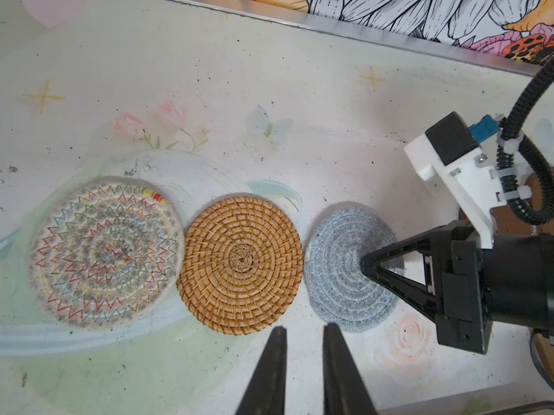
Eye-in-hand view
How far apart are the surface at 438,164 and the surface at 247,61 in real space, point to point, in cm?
The distance is about 22.0 cm.
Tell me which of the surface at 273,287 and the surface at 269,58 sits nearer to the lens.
The nearer one is the surface at 273,287.
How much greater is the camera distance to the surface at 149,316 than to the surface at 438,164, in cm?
Estimated 4.2 cm.
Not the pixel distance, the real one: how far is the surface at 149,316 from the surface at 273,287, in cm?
They're about 9.7 cm apart.
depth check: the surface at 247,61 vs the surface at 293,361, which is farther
The surface at 247,61 is more distant.
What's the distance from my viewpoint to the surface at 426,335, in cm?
27.4 cm or so.
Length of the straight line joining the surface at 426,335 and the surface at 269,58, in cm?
About 31.6 cm.
